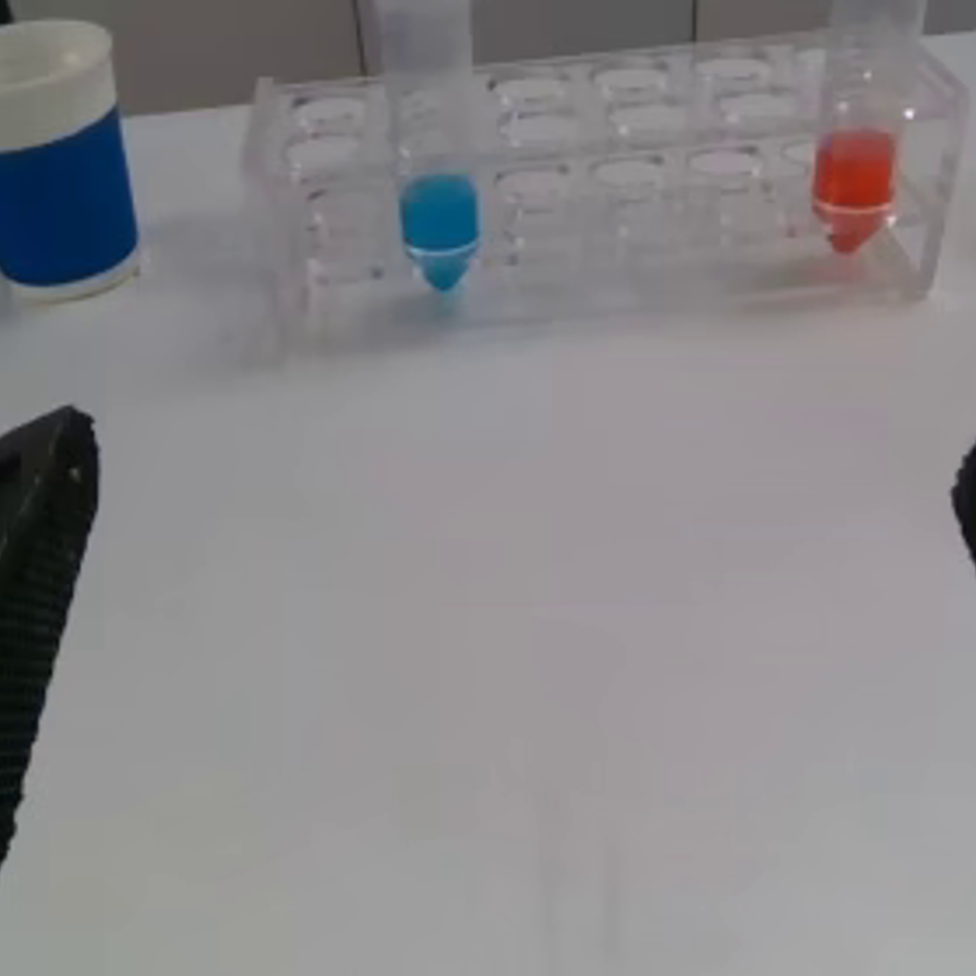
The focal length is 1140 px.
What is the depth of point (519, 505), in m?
0.34
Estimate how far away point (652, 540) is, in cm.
32.4
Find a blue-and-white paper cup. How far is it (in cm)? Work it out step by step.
Pixel: (26, 176)
Edges: (1, 25), (39, 295)
Span in the image = √((39 - 1)² + (295 - 25)²) = 273 px
True span ≈ 10.7 cm
Depth = focal length × true span / span in the image = 1140 × 10.7 / 273 = 44.7 cm
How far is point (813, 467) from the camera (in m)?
0.34
